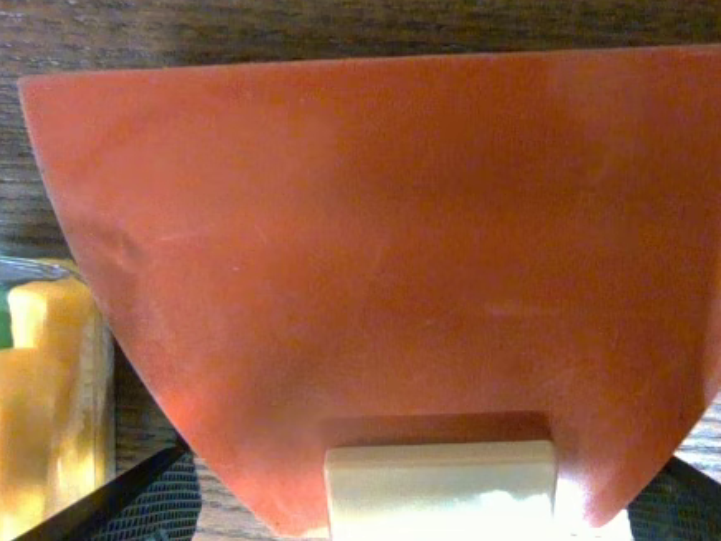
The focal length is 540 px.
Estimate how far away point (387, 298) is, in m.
0.07
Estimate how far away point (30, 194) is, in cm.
8.0
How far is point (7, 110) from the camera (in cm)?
7.6
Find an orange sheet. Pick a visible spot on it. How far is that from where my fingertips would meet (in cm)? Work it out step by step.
Where the fingertips would meet: pixel (407, 474), depth ≈ 9.5 cm
Orange sheet: pixel (425, 248), depth ≈ 7.0 cm
Ahead = object depth − fingertip depth = 7.0 − 9.5 = -2.5 cm
Right of the fingertips ≈ 0.2 cm
Down from the fingertips ≈ -3.9 cm
Straight-line distance = √(ahead² + right² + down²) = √((-2.5)² + 0.2² + (-3.9)²) = 4.6 cm
